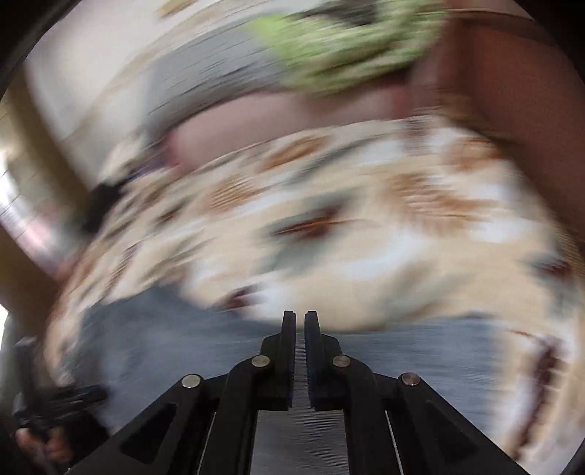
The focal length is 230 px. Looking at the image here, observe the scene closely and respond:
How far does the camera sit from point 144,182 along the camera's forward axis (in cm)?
67.6

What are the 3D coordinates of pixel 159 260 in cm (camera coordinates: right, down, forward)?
(-27.8, 0.6, 39.8)

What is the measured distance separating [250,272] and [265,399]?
246mm

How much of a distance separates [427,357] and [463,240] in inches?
6.14

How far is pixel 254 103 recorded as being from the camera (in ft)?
1.660

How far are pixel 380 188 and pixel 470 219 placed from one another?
147mm

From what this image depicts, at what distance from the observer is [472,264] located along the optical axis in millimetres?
202

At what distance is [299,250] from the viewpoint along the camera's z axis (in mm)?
299

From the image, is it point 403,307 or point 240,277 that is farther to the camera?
point 240,277

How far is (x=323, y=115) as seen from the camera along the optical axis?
0.498m

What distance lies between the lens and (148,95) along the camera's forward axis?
502 mm

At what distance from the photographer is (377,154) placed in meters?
0.381

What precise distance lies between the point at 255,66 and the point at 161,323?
1.974 feet

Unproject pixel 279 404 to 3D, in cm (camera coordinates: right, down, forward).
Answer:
(-0.6, 5.0, 6.5)

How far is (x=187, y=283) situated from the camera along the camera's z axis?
0.333 m

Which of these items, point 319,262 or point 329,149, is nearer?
point 319,262

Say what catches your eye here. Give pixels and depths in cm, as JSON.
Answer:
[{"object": "denim", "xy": [160, 339], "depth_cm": 25.3}]

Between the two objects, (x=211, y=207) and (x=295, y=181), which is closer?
(x=295, y=181)
